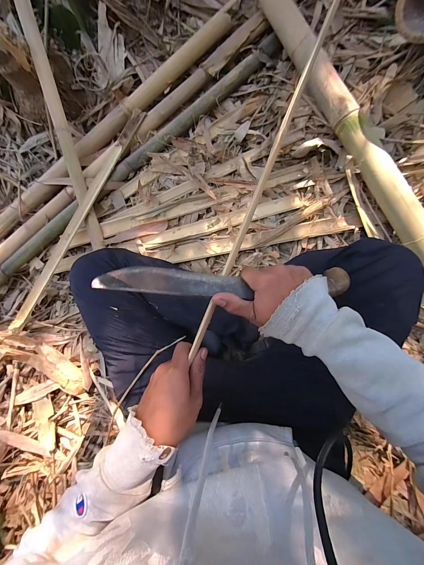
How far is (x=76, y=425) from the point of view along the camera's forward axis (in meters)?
0.60

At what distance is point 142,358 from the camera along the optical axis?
471mm

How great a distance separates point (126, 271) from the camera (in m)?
0.28

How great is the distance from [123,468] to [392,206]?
0.66m

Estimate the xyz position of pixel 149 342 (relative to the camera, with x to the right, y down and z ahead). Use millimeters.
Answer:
(-120, 115, 483)

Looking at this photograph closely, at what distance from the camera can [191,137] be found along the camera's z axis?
27.74 inches

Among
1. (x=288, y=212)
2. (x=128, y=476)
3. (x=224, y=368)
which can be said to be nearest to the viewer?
(x=128, y=476)

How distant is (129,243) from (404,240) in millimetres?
656

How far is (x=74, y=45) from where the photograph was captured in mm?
692

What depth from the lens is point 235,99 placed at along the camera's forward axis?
2.368ft

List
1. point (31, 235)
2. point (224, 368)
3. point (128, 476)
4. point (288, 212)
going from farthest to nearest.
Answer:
point (31, 235) > point (288, 212) > point (224, 368) > point (128, 476)

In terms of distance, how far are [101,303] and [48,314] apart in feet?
1.14

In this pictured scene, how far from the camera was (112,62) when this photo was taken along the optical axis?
714 millimetres

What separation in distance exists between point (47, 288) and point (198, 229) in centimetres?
45.7

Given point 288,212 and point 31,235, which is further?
point 31,235

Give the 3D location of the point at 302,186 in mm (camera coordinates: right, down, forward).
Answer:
(237, -254, 658)

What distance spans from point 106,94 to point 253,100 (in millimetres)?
434

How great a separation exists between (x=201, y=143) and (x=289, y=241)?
14.03 inches

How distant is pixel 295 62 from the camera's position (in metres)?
0.66

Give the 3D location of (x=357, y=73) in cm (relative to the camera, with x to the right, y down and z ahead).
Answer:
(38.1, -54.9, 65.6)

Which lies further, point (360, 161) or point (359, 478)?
point (360, 161)

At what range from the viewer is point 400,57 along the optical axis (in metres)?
0.65

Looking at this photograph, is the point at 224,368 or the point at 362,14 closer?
the point at 224,368
